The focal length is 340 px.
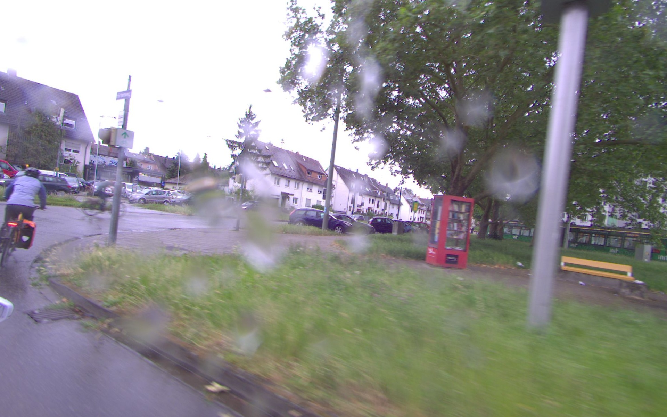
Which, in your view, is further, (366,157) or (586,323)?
(366,157)

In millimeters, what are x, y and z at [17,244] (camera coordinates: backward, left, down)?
(-5465, 5068, 415)

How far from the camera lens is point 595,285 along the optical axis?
10.8 metres

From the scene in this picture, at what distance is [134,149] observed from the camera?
8.37 metres

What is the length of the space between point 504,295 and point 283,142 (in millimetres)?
66510

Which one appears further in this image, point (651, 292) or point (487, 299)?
point (651, 292)

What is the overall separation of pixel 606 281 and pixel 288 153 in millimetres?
61900

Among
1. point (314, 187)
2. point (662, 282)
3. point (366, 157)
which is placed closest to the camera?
point (662, 282)

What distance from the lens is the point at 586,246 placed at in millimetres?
39527

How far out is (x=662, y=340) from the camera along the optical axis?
14.3ft

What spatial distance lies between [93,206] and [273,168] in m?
44.5

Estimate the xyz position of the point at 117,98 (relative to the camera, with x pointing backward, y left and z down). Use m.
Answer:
(-8.28, 5.26, -2.76)

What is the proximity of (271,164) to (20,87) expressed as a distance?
34.5 meters

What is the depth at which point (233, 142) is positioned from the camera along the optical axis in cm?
5007

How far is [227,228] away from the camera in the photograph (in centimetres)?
1970

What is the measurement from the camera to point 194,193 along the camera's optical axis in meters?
60.1

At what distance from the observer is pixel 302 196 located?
6617 centimetres

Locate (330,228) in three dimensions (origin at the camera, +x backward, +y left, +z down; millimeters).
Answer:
(-22793, 303, 674)

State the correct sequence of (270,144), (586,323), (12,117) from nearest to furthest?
(586,323), (12,117), (270,144)

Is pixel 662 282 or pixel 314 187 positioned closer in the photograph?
pixel 662 282

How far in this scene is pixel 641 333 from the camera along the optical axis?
14.4 ft

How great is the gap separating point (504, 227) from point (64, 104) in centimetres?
6783

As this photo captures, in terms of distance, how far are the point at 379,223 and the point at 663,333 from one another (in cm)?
2681
